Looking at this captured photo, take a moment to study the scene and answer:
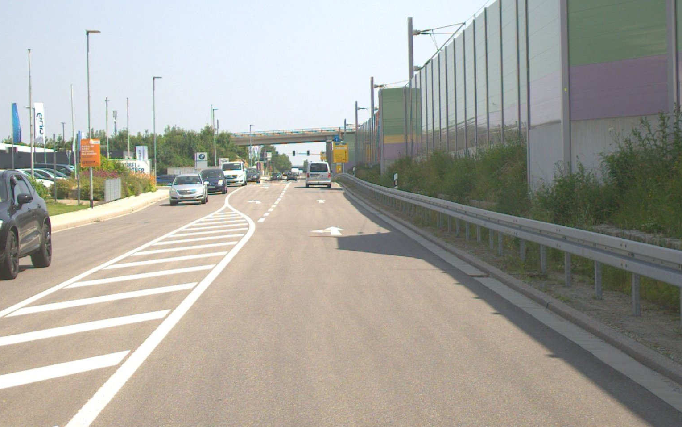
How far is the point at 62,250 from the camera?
85.8ft

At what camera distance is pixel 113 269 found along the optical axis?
23.7 m

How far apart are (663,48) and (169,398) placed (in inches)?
711

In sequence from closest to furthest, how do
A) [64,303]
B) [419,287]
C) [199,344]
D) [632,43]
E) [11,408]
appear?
[11,408] → [199,344] → [64,303] → [419,287] → [632,43]

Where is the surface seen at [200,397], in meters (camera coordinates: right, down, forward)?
(-0.94, 1.22, 10.26)

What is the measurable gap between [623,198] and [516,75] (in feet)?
74.0

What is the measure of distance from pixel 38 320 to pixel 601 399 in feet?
24.3

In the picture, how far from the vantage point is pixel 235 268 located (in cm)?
2304

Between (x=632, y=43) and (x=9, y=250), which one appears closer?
(x=9, y=250)

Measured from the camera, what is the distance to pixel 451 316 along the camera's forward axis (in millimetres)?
15989

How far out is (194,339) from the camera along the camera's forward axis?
13.7 m

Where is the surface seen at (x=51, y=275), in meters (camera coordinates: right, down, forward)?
(-4.32, 0.92, 22.96)

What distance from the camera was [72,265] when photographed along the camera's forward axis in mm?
25265

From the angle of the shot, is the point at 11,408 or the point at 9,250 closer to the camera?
the point at 11,408

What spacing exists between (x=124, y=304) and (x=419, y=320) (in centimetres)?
383

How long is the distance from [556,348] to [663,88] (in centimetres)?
1432

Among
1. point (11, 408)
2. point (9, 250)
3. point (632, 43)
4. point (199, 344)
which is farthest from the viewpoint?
point (632, 43)

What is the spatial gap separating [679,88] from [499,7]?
2584 centimetres

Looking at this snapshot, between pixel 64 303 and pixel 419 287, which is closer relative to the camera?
pixel 64 303

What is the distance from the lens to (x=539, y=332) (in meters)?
14.4

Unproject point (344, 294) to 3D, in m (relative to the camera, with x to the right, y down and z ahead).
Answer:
(0.04, 0.97, 18.50)

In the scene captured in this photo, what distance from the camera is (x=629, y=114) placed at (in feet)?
90.0

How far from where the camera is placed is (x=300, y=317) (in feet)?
51.5
